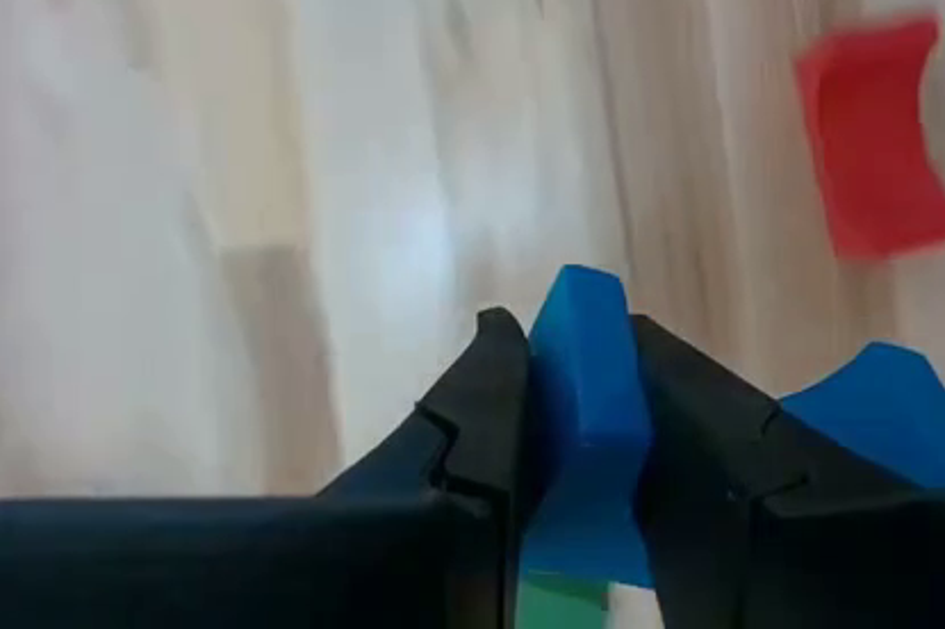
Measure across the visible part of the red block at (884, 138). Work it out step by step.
True size ≈ 5.8 cm
Endpoints: (862, 28), (907, 249)
Size in the image = √((907 − 862)² + (249 − 28)²) = 226 px
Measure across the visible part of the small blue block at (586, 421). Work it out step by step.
True size ≈ 4.0 cm
Endpoints: (586, 270), (586, 577)
Size in the image = 577 − 270 = 307 px
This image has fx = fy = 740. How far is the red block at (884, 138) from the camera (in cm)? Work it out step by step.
Depth = focal length × true size ÷ size in the image = 740 × 5.8 ÷ 226 = 19.0 cm
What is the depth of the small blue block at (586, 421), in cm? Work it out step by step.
Depth = focal length × true size ÷ size in the image = 740 × 4.0 ÷ 307 = 9.6 cm
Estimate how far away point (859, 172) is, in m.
0.20
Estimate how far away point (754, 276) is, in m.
0.22
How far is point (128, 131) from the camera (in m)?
0.24
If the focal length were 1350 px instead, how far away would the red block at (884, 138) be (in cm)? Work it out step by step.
Depth = focal length × true size ÷ size in the image = 1350 × 5.8 ÷ 226 = 34.6 cm
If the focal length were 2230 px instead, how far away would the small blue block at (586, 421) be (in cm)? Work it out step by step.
Depth = focal length × true size ÷ size in the image = 2230 × 4.0 ÷ 307 = 29.1 cm
